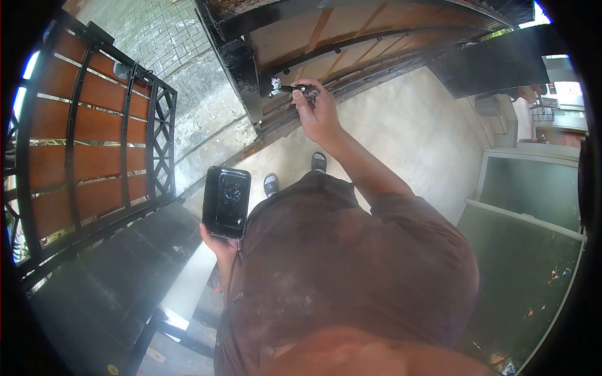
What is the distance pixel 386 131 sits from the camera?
1592 millimetres

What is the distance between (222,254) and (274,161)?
108.5 centimetres

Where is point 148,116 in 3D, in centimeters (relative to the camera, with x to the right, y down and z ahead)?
(-95.5, -42.3, 89.1)

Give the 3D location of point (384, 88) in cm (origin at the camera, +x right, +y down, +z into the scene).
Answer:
(80.3, -88.7, 153.2)

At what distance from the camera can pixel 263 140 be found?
4.937 feet

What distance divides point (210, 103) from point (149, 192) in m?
0.925

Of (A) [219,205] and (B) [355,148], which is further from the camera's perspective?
(A) [219,205]

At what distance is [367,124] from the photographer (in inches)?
61.25

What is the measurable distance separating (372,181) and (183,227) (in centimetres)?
122.6

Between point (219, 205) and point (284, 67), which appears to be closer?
point (284, 67)

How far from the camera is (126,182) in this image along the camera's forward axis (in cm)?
68.2

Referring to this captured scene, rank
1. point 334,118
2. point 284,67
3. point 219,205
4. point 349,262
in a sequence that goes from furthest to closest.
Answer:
1. point 219,205
2. point 284,67
3. point 334,118
4. point 349,262

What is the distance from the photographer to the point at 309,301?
185mm

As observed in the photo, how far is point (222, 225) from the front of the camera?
48.5 centimetres

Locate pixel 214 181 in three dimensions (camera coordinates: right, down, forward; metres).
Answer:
(-0.215, -0.004, 0.454)

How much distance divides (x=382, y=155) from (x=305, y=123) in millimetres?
1497

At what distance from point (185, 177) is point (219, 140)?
42.5 cm

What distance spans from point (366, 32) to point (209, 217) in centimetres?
66.6

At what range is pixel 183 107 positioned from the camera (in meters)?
1.453

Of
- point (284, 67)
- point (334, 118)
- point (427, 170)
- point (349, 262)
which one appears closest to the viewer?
point (349, 262)

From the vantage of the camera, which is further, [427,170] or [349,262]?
[427,170]

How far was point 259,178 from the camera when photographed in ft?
4.771

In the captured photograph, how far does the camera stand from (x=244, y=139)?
143.0 cm
